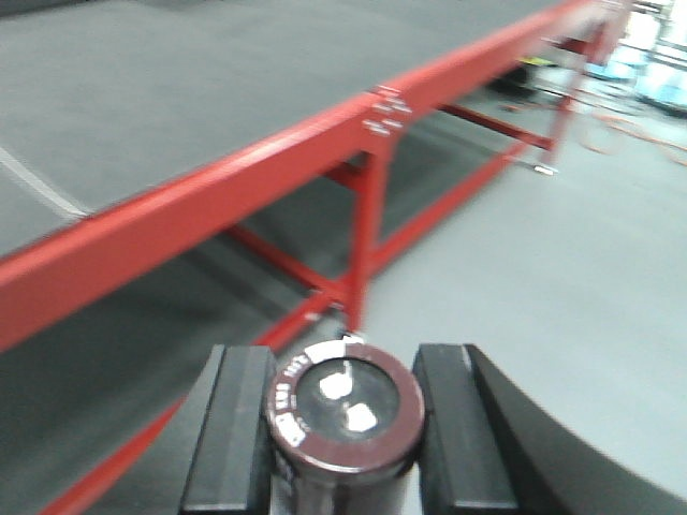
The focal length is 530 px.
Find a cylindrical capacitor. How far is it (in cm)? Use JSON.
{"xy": [345, 402], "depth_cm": 10.0}
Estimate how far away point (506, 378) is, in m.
0.104
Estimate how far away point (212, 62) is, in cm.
111.0
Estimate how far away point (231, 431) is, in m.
0.093
